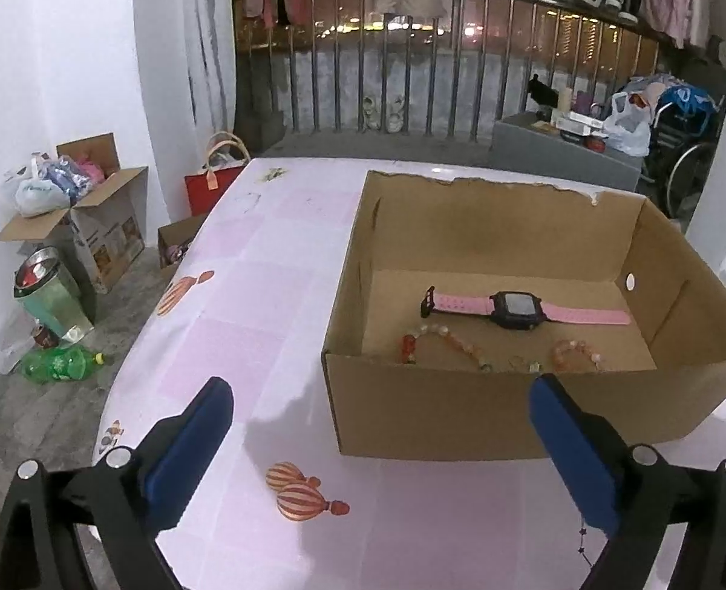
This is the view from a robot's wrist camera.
Query: Could you estimate how far the point at [329, 350] is from the camera? I need it in centimeters. Digits only.
Result: 17.6
Query: Could you estimate how far the point at [258, 185] is from the camera? I need it in centimeters. Digits only.
Result: 58.6
Query: Could you estimate how far the point at [212, 331] is from the camera? I need it in centimeters. Digits only.
Result: 33.7
Query: Could you estimate how far the point at [533, 220] is from the camera? I need it in centimeters. Digits only.
Result: 34.2
